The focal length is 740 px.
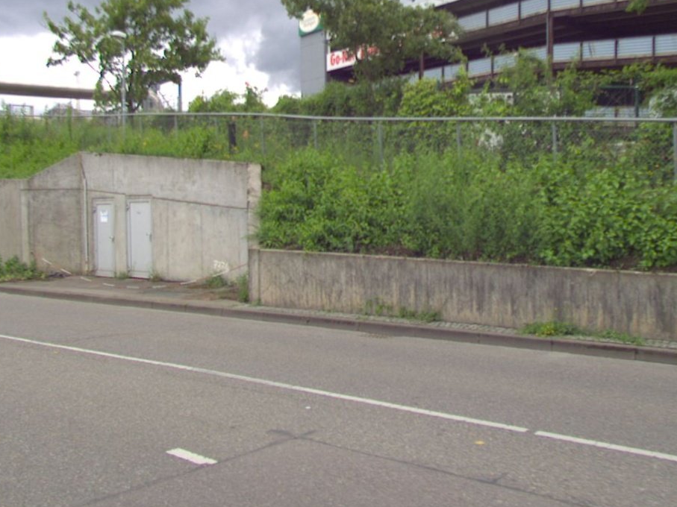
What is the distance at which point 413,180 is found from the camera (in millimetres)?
12063

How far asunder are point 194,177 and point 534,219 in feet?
29.9

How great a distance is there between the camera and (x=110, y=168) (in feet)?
62.6

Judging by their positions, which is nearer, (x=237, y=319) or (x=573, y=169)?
(x=573, y=169)

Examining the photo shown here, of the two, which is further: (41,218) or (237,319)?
(41,218)

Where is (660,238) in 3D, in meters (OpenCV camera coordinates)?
(4.04, -0.18, 9.30)

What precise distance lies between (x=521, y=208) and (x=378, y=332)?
2.64m

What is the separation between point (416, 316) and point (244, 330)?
8.05 feet

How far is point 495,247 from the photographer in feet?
35.2

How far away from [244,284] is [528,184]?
267 inches

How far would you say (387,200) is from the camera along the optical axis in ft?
41.3

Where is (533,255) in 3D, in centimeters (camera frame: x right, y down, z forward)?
(267, 3, 1017)

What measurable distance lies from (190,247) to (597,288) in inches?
407

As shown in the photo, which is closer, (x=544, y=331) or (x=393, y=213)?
(x=544, y=331)

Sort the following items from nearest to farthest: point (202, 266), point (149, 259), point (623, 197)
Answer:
point (623, 197) < point (202, 266) < point (149, 259)

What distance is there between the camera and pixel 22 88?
46.4 metres

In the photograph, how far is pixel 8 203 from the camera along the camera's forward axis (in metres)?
20.6

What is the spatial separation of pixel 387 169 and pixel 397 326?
4.28 meters

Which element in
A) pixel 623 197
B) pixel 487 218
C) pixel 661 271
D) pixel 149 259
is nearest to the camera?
pixel 661 271

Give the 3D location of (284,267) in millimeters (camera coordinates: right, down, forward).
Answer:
(-927, 219, 12689)

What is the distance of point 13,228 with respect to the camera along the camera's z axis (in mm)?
20549

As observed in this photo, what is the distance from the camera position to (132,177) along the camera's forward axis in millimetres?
18503

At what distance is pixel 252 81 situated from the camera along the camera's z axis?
80.3 feet
